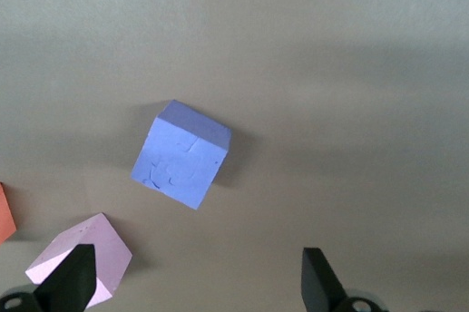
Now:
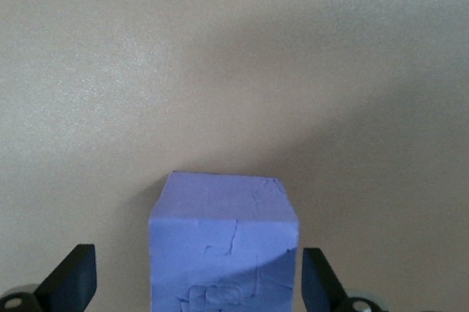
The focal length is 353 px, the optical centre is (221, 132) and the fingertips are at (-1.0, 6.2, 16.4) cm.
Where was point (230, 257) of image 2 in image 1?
[186, 154]
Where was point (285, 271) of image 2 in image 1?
[210, 172]
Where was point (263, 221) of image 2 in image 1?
[211, 143]
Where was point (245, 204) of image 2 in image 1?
[206, 132]
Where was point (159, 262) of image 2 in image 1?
[151, 141]
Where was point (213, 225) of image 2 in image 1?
[186, 134]
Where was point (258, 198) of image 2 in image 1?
[214, 133]
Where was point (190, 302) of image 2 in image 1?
[157, 167]
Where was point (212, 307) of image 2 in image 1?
[167, 174]
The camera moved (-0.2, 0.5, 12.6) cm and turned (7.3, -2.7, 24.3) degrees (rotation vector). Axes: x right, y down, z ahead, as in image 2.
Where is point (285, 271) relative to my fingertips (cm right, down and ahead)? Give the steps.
In image 1: (210, 172)
Lens distortion: small
Without the rotation = (210, 172) rotated by (-7.3, 2.7, -24.3) degrees = (254, 215)
Shift in y = 215 − 271 = -56 px
Pixels from centre = 215 − 132 = 83 px
Depth = (focal length × move down − pixels from centre × move ahead) ÷ shift = (353 × 0.5 − 83 × 12.6) ÷ (-56) = (176.5 − 1045.8) ÷ (-56) = -869.3 ÷ (-56) = 15.5 cm
Right of the camera = (x − centre x) × depth ÷ focal length = (285 − 221) × 15.5 ÷ 353 = 2.8 cm
Down from the camera = (y − centre y) × depth ÷ focal length = (271 − 132) × 15.5 ÷ 353 = 6.1 cm
From the fingertips = (right, down, depth) − fingertips = (2.8, 6.1, 15.5) − (-1.0, 6.2, 16.4) = (3.8, -0.1, -0.9) cm
Between the fingers? maybe
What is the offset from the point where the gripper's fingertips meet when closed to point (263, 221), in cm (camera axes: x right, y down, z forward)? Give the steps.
In image 1: (211, 143)
Lens distortion: small
Without the rotation = (211, 143) rotated by (-7.3, 2.7, -24.3) degrees = (242, 187)
Shift in y = 187 − 221 = -34 px
Pixels from centre = 187 − 132 = 55 px
Depth = (focal length × move down − pixels from centre × move ahead) ÷ shift = (353 × 0.5 − 55 × 12.6) ÷ (-34) = (176.5 − 693) ÷ (-34) = -516.5 ÷ (-34) = 15.2 cm
Right of the camera = (x − centre x) × depth ÷ focal length = (263 − 221) × 15.2 ÷ 353 = 1.8 cm
Down from the camera = (y − centre y) × depth ÷ focal length = (221 − 132) × 15.2 ÷ 353 = 3.8 cm
From the fingertips = (right, down, depth) − fingertips = (1.8, 3.8, 15.2) − (-1.0, 6.2, 16.4) = (2.8, -2.4, -1.2) cm
Between the fingers? no
